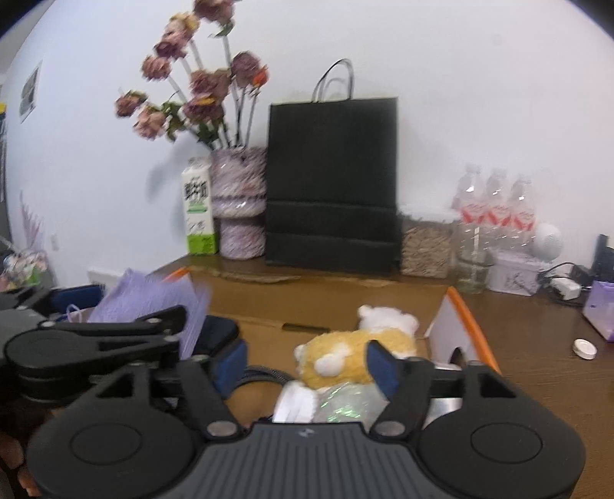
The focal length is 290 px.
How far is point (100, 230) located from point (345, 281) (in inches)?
42.62

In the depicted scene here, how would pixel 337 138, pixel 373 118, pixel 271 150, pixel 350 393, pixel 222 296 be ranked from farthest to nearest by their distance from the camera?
pixel 271 150, pixel 337 138, pixel 373 118, pixel 222 296, pixel 350 393

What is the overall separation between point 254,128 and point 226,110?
0.10 metres

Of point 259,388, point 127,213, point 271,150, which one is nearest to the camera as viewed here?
point 259,388

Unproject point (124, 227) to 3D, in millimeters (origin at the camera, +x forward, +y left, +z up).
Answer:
(866, 658, 180)

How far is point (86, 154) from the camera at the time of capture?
0.82 m

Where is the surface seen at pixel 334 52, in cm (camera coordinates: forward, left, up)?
(49.3, -6.1, 50.3)

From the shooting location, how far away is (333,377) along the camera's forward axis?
219mm

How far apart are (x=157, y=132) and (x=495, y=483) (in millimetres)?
654

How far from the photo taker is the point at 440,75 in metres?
0.45

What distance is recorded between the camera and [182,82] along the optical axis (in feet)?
2.02

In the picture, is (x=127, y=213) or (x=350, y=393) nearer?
(x=350, y=393)

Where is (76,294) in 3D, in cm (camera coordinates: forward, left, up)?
(17.9, 19.1, -1.4)

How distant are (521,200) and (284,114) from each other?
1.707ft

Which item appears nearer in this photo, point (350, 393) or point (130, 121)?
point (350, 393)

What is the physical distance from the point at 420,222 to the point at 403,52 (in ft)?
1.27

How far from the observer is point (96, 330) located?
11.1 centimetres

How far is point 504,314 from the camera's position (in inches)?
14.51

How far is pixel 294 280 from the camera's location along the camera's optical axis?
0.34 meters

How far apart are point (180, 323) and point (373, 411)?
5.36 inches

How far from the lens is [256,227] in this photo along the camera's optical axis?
60.9 centimetres

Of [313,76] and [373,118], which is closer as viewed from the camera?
[373,118]

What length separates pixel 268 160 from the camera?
526mm
